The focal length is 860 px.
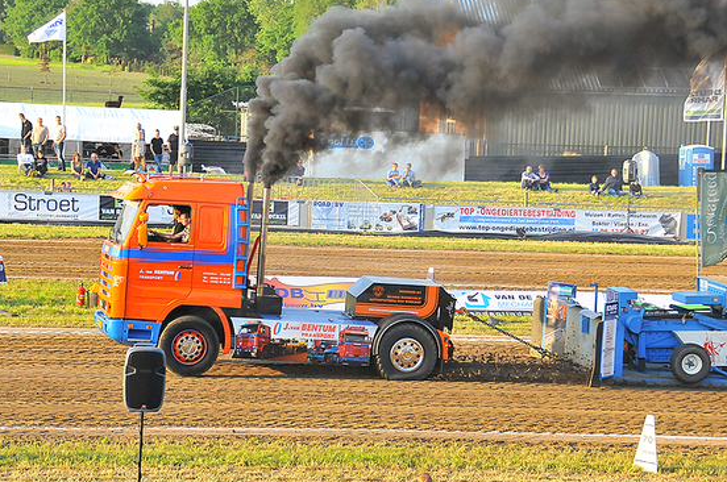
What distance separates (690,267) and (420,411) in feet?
53.0

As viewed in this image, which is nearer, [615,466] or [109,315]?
[615,466]

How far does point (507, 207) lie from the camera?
2790 cm

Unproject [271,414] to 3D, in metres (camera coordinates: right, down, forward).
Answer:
(-1.09, 2.07, 10.18)

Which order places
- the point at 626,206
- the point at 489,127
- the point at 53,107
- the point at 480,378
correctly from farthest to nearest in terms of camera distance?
the point at 53,107 → the point at 626,206 → the point at 489,127 → the point at 480,378

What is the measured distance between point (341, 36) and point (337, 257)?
35.8 ft

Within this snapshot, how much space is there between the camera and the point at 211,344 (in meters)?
11.4

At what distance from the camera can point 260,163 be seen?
12.7m

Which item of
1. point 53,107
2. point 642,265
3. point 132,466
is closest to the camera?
point 132,466

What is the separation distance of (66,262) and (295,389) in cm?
1137

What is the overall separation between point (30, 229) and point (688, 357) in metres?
18.8

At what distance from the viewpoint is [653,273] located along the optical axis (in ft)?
75.5

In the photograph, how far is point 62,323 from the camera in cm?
1518

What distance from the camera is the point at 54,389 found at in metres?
10.8

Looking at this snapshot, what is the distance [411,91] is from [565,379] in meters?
4.93

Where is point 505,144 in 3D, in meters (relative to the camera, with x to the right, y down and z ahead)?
(6.62, -4.53, 40.26)

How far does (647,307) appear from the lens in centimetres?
1264

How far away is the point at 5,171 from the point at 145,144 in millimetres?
5635

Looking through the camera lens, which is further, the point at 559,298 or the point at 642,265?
the point at 642,265

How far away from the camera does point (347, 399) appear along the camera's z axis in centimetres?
1094

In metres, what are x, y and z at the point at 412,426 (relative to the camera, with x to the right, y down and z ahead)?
(0.57, 2.15, 9.95)

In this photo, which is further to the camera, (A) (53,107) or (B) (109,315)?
(A) (53,107)

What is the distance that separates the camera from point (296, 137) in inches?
491
